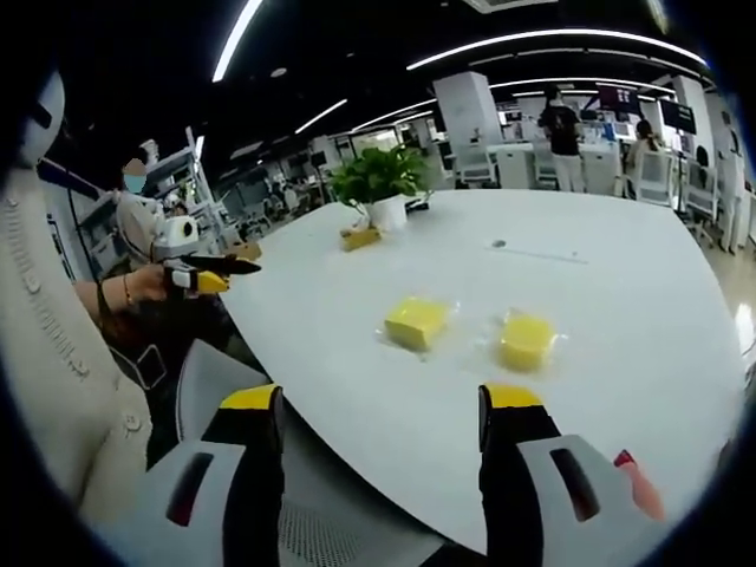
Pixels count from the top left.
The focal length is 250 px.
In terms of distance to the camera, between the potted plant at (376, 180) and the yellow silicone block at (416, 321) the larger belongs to the potted plant.
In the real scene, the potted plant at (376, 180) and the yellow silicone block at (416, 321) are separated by 0.537 metres, point to point.
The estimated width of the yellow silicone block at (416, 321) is 0.099 metres.
